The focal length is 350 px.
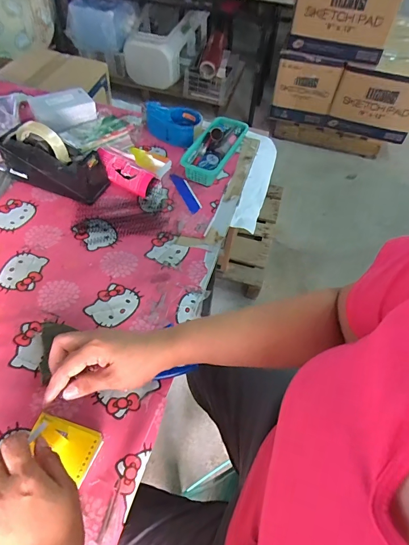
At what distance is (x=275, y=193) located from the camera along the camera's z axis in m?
1.695

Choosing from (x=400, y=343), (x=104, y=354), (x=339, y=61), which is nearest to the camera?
(x=400, y=343)

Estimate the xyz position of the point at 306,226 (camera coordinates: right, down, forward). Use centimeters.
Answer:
(49.7, -22.6, 168.3)

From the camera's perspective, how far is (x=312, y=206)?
1788 millimetres

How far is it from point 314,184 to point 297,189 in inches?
5.06

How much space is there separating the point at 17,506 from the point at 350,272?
153.7 cm

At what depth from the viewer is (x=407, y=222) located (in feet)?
5.733

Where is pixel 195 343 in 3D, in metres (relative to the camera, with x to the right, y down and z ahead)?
(-0.010, 0.080, 0.387)

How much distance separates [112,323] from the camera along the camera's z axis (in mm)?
556

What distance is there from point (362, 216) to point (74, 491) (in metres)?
1.796

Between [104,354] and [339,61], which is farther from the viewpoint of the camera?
[339,61]

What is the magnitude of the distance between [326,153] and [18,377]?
2.012 m

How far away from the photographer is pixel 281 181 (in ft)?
5.888

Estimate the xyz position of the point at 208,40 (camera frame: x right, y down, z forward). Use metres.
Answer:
(0.023, -1.444, 2.148)

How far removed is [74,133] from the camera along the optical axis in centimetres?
78.7

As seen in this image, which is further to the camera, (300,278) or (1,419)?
(300,278)

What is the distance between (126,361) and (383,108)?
6.776 feet

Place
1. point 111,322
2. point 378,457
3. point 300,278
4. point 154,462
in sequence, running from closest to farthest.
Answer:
point 378,457, point 111,322, point 154,462, point 300,278

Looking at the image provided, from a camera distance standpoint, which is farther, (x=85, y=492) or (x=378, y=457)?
(x=85, y=492)

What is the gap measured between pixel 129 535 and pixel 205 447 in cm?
73.1

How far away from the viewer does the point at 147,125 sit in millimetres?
842

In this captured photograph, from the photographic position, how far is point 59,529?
0.277 m

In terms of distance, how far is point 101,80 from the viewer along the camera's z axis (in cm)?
115.6
